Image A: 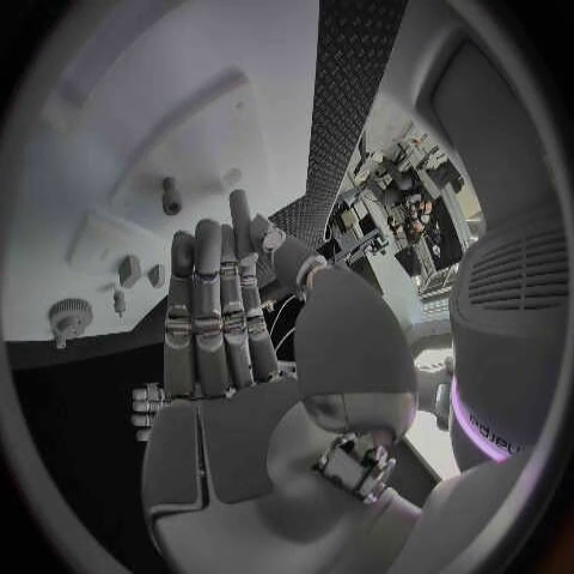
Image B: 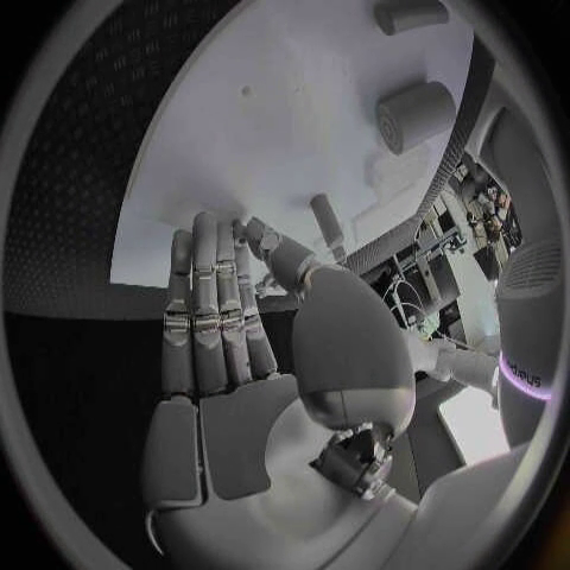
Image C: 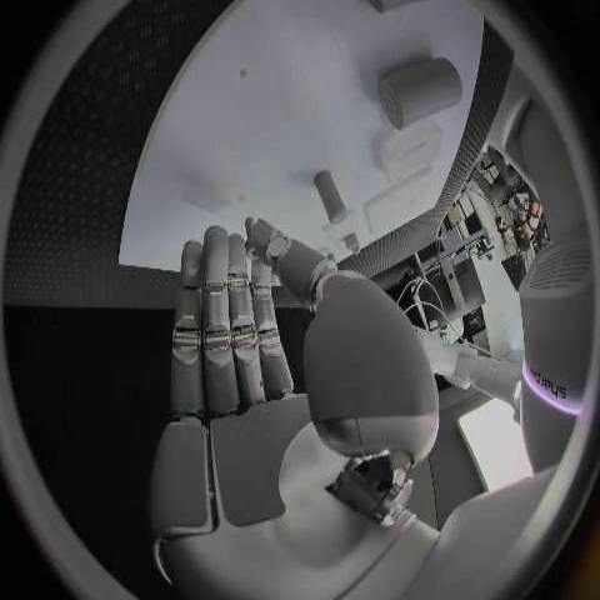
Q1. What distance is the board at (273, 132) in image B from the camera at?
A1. About 3.1 inches.

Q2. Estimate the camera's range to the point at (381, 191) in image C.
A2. It's about 7.6 inches away.

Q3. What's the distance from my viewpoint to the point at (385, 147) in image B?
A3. About 4.3 inches.

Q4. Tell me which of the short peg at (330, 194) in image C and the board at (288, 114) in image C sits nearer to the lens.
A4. The board sits closer.

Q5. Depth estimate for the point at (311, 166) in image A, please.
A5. I'd estimate 7.0 inches.

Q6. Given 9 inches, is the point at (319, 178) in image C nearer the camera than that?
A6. Yes.

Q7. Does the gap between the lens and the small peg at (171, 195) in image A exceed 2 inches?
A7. Yes.

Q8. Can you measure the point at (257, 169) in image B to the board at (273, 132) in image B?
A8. About 0.9 inches apart.

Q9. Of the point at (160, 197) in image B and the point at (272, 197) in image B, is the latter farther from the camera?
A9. Yes.

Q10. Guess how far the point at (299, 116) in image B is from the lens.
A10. Close to 2.9 inches.

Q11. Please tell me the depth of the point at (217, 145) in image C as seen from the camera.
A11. The point at (217, 145) in image C sits about 3.4 inches away.

